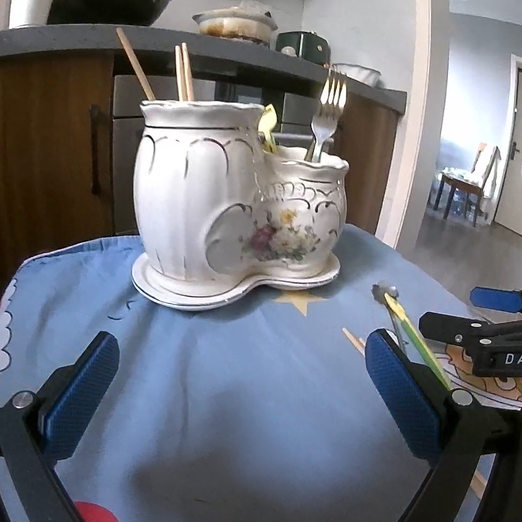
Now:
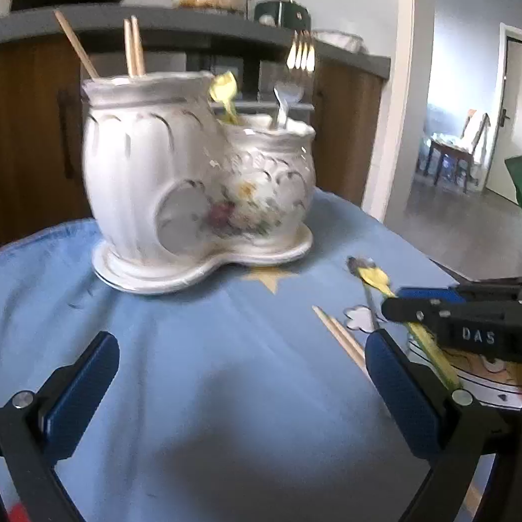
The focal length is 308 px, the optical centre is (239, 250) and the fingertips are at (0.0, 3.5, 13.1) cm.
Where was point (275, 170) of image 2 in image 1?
[314, 199]
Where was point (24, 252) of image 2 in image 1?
[57, 261]
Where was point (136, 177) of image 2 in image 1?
[192, 197]
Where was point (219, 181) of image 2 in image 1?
[264, 207]
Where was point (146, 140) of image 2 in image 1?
[203, 164]
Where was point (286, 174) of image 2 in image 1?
[323, 203]
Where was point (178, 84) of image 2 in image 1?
[236, 112]
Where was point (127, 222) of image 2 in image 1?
[178, 240]
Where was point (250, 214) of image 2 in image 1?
[289, 239]
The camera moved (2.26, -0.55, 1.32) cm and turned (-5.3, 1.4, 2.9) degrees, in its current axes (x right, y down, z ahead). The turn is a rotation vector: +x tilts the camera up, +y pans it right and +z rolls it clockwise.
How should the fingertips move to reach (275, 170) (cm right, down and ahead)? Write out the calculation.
Match in image 1: (314, 199)
Lens distortion: small
Without the rotation = (314, 199) rotated by (5.3, -1.4, -2.9) degrees = (304, 166)
Shift in x = 304 - 275 = 29 px
Pixels from centre = 304 - 239 = 65 px
Depth = (focal length × move right - pixels from centre × move ahead) / shift = (308 × 2.26 - 65 × 1.32) / 29 = (696.08 - 85.8) / 29 = 610.28 / 29 = 21.0 cm
Right of the camera ≈ 2.5 cm
Down from the camera ≈ -5.6 cm
Offset = (right, down, depth) - fingertips = (2.5, -5.6, 21.0) - (0.0, 3.5, 13.1) = (2.5, -9.1, 7.9) cm
Between the fingers? no
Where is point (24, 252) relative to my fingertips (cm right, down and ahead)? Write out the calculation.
Match in image 1: (57, 261)
Lens distortion: too large to triangulate
Estimated depth ≈ 23.3 cm
Right of the camera ≈ -19.7 cm
Down from the camera ≈ 0.2 cm
Offset = (right, down, depth) - fingertips = (-19.7, 0.2, 23.3) - (0.0, 3.5, 13.1) = (-19.7, -3.3, 10.2) cm
Between the fingers? no
